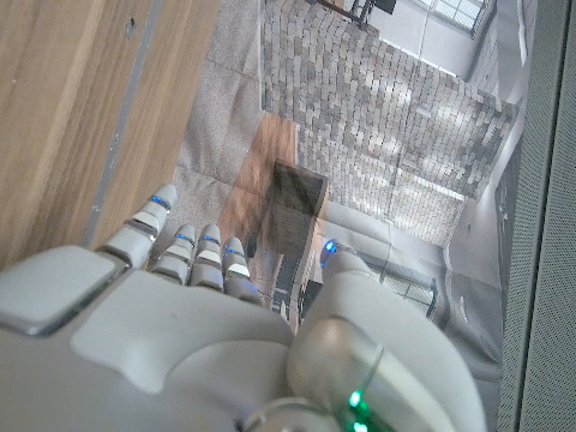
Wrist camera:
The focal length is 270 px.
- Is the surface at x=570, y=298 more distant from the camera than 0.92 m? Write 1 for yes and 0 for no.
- 1
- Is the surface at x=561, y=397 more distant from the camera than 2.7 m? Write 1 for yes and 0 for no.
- 0
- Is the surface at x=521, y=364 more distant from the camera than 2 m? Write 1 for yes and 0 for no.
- 0
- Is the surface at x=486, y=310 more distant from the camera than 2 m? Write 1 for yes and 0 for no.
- 0
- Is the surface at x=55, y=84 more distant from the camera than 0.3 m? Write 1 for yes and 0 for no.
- 0
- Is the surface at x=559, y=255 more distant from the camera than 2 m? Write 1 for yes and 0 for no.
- 0
